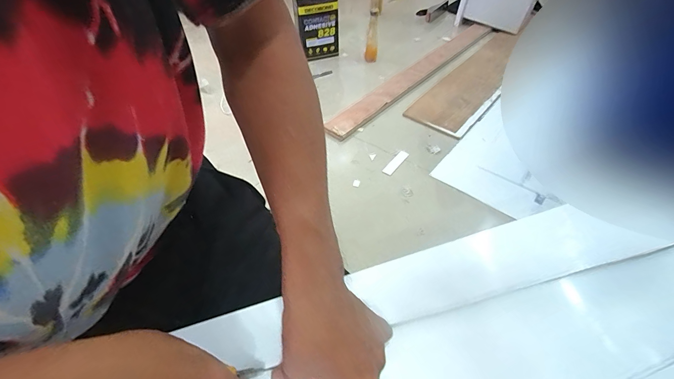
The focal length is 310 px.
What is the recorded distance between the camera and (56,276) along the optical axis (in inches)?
7.25

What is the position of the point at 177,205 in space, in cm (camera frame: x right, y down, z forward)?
(-16.2, 1.7, 31.3)

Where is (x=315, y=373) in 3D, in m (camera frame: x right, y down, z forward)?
(-0.017, 0.144, 0.243)

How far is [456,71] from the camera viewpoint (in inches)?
46.54

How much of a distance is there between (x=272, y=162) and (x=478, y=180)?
785 mm

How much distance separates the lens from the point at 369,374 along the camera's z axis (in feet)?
0.783

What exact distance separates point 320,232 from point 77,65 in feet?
0.583

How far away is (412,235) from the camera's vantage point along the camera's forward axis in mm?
725

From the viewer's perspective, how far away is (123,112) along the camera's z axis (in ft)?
0.595

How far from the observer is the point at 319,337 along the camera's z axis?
23.3 centimetres

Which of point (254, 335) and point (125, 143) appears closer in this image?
point (125, 143)

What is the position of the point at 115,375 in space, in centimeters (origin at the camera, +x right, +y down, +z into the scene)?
(-13.9, 11.7, 19.5)

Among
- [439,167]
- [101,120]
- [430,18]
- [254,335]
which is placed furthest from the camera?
[430,18]

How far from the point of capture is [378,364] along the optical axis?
0.818 ft

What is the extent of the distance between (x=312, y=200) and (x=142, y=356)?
15.8 centimetres

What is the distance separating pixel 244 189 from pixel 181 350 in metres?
0.272

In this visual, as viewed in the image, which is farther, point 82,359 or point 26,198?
point 82,359

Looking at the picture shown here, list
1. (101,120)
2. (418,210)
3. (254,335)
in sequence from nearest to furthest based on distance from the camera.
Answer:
(101,120), (254,335), (418,210)

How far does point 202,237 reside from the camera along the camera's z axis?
0.397m

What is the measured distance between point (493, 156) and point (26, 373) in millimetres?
935

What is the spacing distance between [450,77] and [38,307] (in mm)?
1245

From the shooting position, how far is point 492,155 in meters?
0.858

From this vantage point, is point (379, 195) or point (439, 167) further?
point (439, 167)
